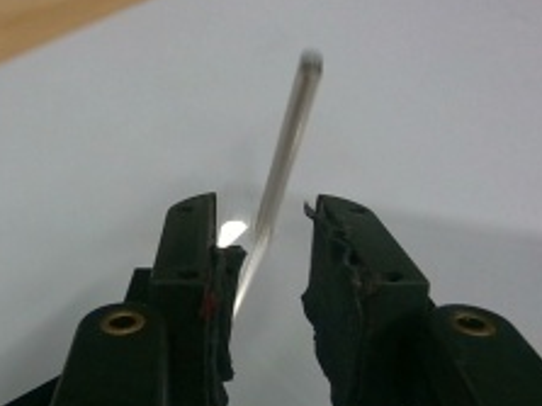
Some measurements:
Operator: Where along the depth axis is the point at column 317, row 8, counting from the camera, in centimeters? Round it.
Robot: 28
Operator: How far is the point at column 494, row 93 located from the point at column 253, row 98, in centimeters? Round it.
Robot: 12
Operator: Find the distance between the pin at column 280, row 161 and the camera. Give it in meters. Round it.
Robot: 0.21
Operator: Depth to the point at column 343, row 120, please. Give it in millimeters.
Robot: 232
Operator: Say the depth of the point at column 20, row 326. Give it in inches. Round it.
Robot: 6
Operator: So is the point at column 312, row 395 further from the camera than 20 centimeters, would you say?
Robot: No
